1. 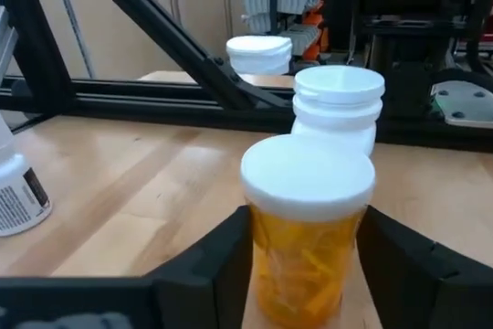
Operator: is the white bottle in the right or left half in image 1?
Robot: right
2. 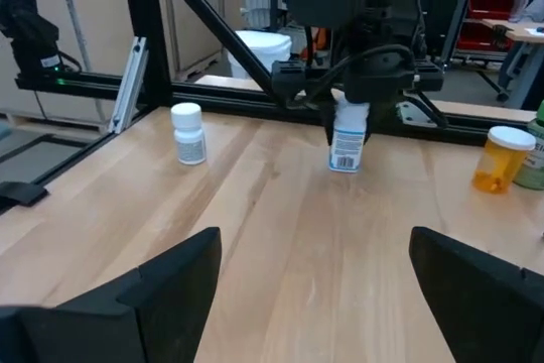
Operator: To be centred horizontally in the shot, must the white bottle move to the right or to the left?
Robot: right
